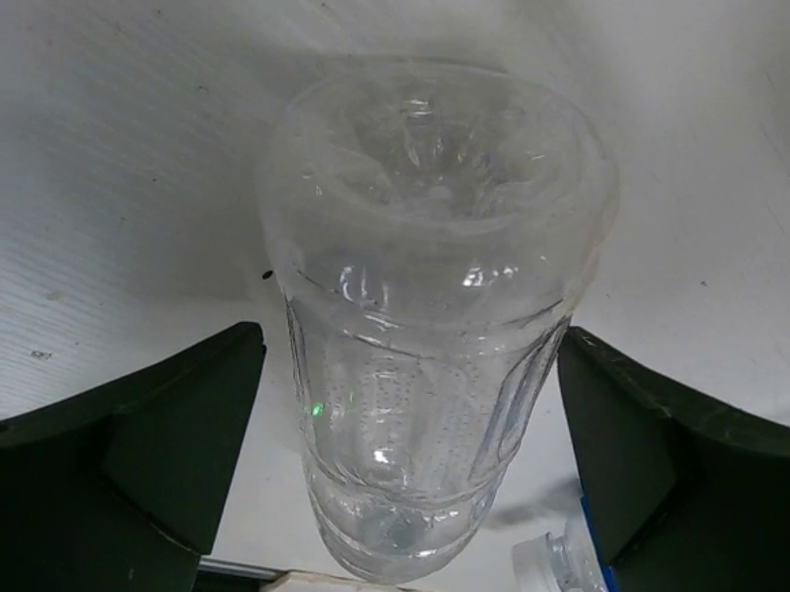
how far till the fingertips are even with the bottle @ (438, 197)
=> around 0.022 m
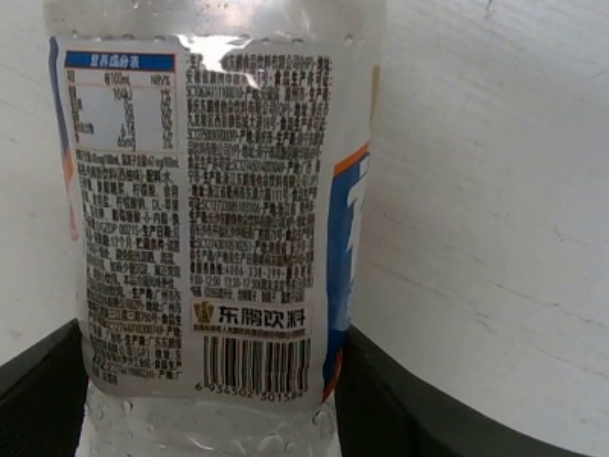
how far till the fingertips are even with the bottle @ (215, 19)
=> around 0.013 m
